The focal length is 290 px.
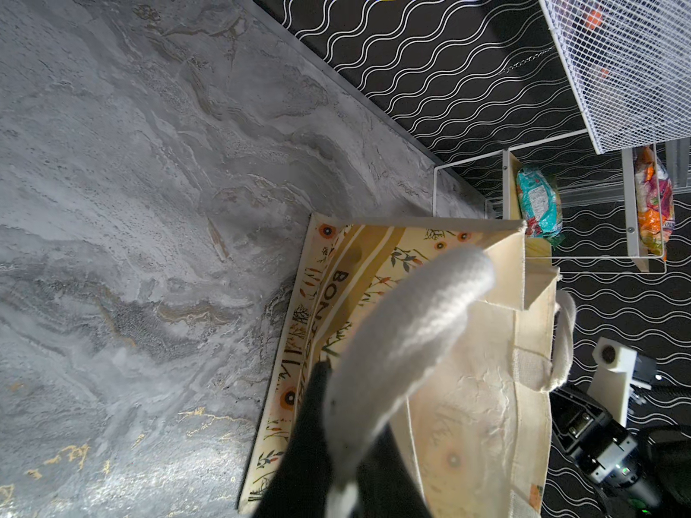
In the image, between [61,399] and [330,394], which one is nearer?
[330,394]

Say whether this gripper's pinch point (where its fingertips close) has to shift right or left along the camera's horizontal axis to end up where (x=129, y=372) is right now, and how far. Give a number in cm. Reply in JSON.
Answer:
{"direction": "left", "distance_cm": 21.0}

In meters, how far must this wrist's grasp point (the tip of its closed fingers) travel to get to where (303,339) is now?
0.324

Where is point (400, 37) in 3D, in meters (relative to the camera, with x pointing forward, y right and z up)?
(0.428, 0.084, 0.318)

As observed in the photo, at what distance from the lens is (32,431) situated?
0.247 metres

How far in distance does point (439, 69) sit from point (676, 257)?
0.697 m

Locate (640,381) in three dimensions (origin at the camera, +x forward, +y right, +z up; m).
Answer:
(0.338, 0.342, -0.132)

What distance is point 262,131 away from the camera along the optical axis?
389 mm

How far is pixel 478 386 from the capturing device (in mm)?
335

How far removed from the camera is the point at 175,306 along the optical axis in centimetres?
31.7

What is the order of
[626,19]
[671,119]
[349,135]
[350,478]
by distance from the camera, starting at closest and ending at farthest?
[350,478], [626,19], [671,119], [349,135]

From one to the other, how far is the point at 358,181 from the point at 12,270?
422mm

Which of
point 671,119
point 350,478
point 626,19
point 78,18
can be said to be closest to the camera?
point 350,478

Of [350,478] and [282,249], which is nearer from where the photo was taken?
[350,478]

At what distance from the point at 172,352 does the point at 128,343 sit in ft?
0.134

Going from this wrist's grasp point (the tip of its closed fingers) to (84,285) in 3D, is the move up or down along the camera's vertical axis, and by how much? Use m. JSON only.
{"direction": "up", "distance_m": 0.024}

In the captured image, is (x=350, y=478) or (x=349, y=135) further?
(x=349, y=135)

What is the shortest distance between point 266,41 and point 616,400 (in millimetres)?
611

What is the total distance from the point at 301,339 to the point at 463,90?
49.3 cm

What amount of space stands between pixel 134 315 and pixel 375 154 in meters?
0.436

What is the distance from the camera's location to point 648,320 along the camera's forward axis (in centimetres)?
67.2

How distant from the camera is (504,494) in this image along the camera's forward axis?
1.058ft

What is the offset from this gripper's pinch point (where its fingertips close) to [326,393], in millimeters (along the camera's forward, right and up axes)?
(-15, -5, 12)

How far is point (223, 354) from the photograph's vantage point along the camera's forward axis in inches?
13.78

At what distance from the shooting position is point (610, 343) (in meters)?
0.350

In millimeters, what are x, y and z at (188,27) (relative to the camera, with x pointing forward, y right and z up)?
(328, -183, 254)

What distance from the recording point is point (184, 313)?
0.323m
